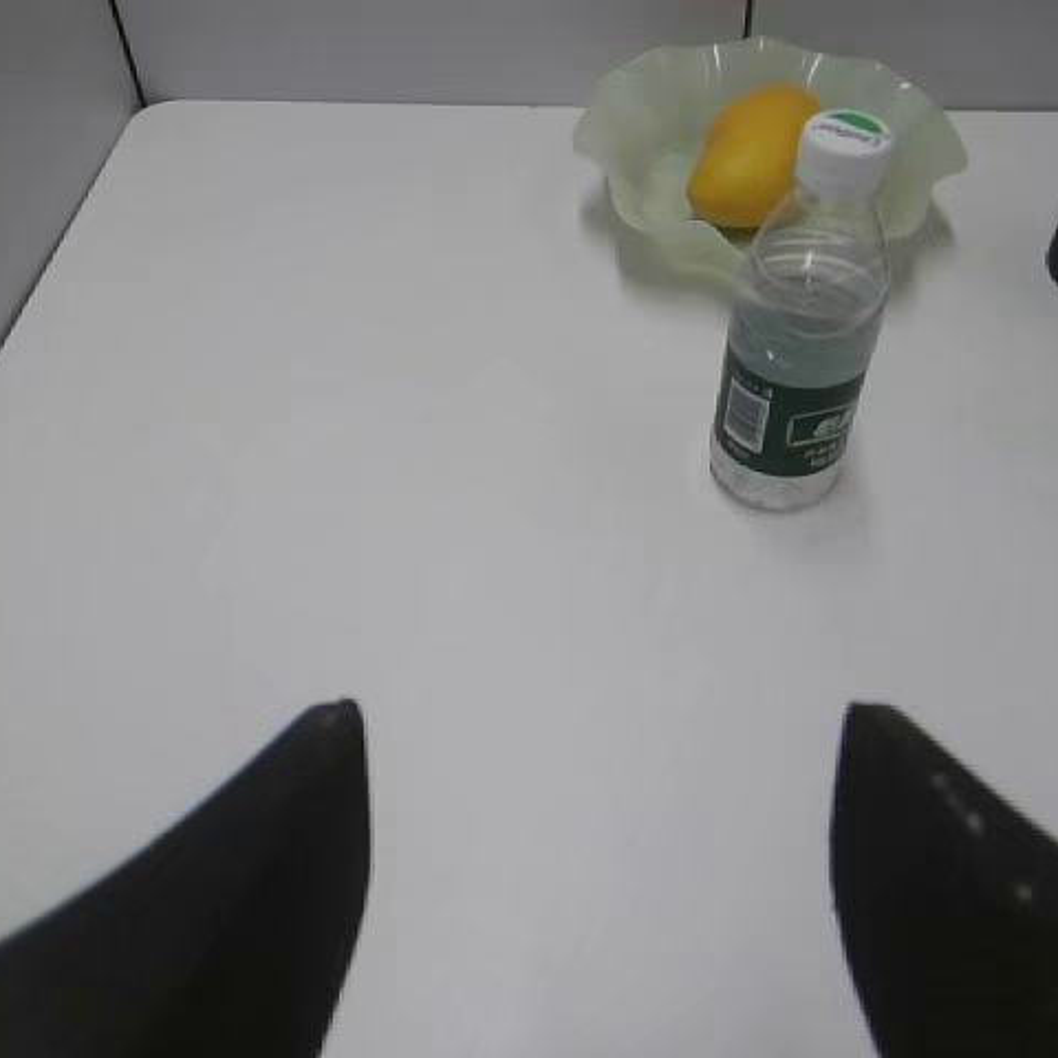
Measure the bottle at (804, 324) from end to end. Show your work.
Physical size ≈ 16.9 cm
Edge pixels: (759, 505), (857, 113)
Size in the image = sqrt((857 - 759)^2 + (505 - 113)^2) = 404 px
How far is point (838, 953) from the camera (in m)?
0.355
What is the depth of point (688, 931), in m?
0.360
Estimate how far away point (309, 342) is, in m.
0.555
